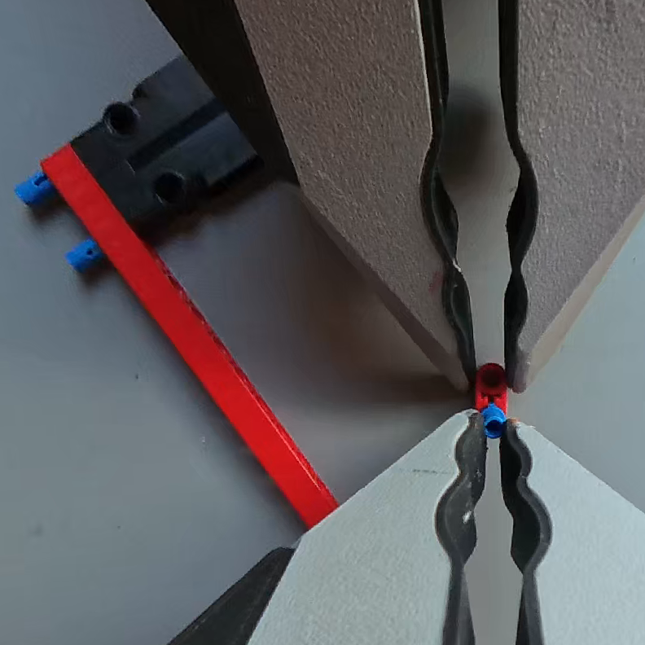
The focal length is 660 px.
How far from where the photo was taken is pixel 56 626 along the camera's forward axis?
174 millimetres

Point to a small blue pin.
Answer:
(493,427)

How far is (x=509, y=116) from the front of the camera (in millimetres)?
107

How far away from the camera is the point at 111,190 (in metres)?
0.171

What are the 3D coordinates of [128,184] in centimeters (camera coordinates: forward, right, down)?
(17.1, -3.7, -2.6)

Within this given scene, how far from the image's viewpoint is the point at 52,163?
17.3cm

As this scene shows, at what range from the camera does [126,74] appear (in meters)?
0.180

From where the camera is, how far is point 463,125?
0.548 ft

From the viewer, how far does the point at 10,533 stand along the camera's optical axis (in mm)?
178

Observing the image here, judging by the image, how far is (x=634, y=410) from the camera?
0.154 meters
